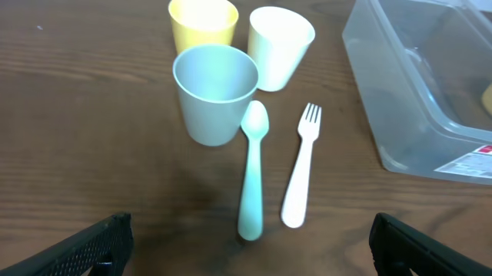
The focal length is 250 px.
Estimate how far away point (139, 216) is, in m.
0.218
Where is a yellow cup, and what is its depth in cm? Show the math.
Location: (204, 18)
Edge pixels: (172, 27), (237, 15)
Apparent size = √((237 - 172)² + (27 - 15)²) = 66 px
True size ≈ 7.4 cm
Distance from the camera = focal length · true size / apparent size = 250 · 7.4 / 66 = 28.0 cm
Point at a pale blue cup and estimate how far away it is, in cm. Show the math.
Location: (214, 69)
Edge pixels: (209, 44), (230, 139)
Apparent size = √((230 - 209)² + (139 - 44)²) = 97 px
True size ≈ 9.7 cm
Distance from the camera = focal length · true size / apparent size = 250 · 9.7 / 97 = 25.0 cm
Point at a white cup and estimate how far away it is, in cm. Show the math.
Location: (284, 27)
Edge pixels: (249, 34), (298, 63)
Apparent size = √((298 - 249)² + (63 - 34)²) = 57 px
True size ≈ 6.6 cm
Distance from the camera = focal length · true size / apparent size = 250 · 6.6 / 57 = 28.9 cm
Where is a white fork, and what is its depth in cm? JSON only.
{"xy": [293, 214], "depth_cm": 24.0}
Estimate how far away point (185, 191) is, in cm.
23.9
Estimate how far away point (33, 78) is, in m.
0.282
